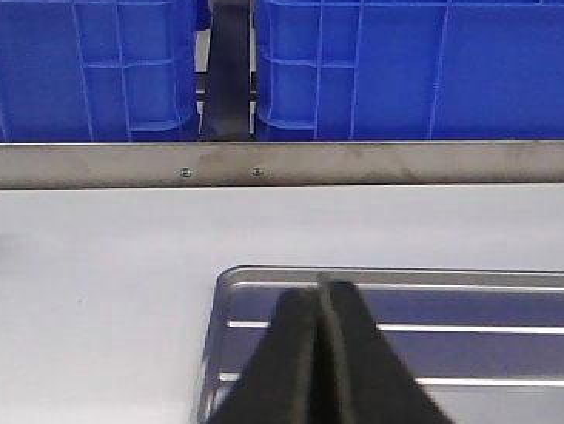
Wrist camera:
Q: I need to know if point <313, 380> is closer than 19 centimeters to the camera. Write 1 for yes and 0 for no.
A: 1
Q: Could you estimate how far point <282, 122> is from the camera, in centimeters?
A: approx. 59.8 centimeters
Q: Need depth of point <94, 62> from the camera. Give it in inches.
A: approx. 21.9 inches
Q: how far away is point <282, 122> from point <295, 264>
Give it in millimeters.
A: approx. 139 millimeters
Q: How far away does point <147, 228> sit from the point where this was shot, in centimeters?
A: approx. 54.5 centimeters
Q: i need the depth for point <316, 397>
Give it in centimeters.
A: approx. 9.2 centimeters
